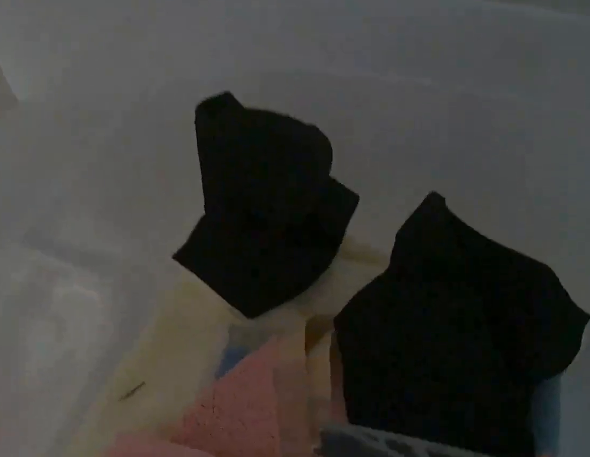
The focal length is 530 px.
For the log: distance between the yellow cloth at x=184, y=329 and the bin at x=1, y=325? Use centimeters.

19.3 cm or so.

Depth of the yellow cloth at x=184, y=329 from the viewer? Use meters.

0.336 m or so.

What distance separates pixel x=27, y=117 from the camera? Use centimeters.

That's 61.8 cm.

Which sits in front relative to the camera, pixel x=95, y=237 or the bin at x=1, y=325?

It looks like the bin at x=1, y=325 is nearer.

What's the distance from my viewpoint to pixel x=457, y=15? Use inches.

About 15.8 in.

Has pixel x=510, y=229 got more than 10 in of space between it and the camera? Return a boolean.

True

